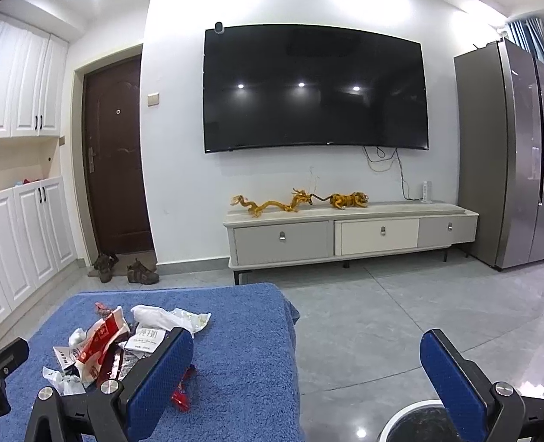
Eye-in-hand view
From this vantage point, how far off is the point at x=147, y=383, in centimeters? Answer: 7.2 cm
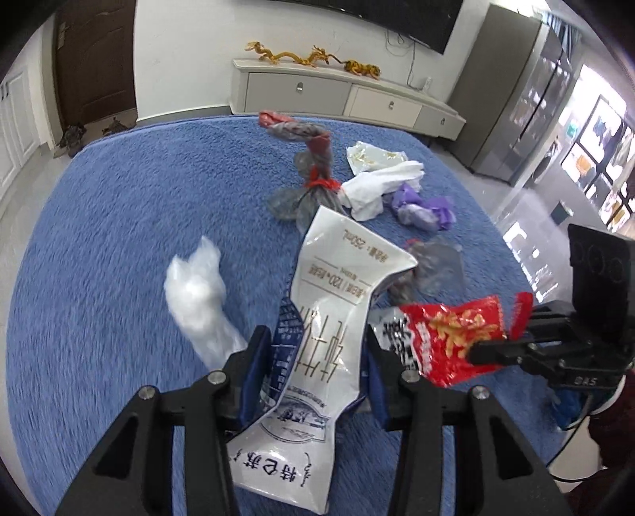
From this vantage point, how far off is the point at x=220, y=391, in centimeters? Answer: 6.9 cm
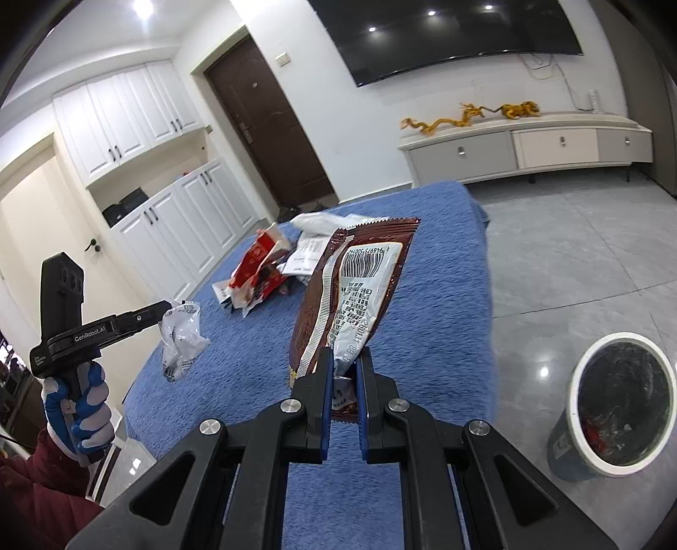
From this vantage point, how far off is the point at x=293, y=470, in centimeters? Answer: 17.3 cm
